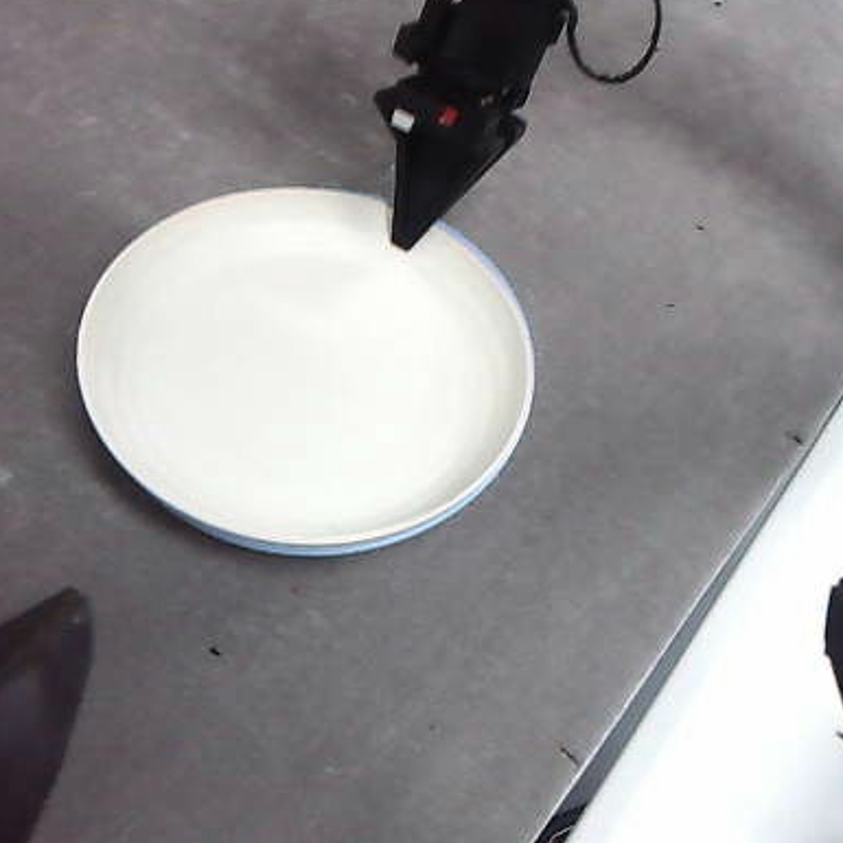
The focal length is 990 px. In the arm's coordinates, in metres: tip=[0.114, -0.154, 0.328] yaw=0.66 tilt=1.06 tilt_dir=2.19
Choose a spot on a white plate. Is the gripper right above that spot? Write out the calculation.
White plate: at (296, 375)
Where the gripper would land: below the image
Offset right in the image ≈ -0.065 m
Offset up in the image ≈ 0.273 m
Image right, in the arm's axes = (cos(yaw), sin(yaw)) = (cos(0.66), sin(0.66)) = (0.790, 0.613)
Image up, in the arm's axes = (-sin(yaw), cos(yaw)) = (-0.613, 0.790)
Move = offset right * image right + offset up * image up = -0.065 * (0.790, 0.613) + 0.273 * (-0.613, 0.790) = (-0.219, 0.176) m
Goal = tip + move = (0.114, -0.154) + (-0.219, 0.176) = (-0.105, 0.022) m
Length of the move = sqrt((-0.219)^2 + 0.176^2) = 0.281 m
Lined up (within 0.02 m)? 0.281 >= 0.02, so no
